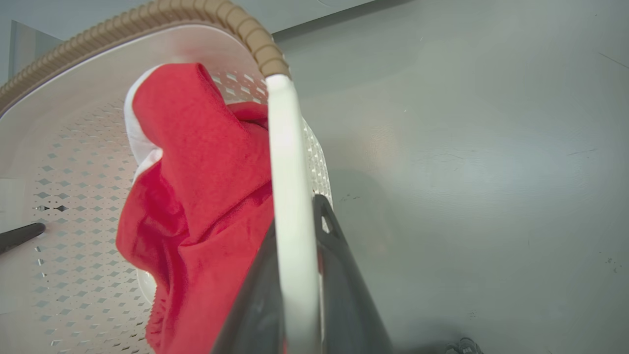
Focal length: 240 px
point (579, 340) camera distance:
27.1 cm.
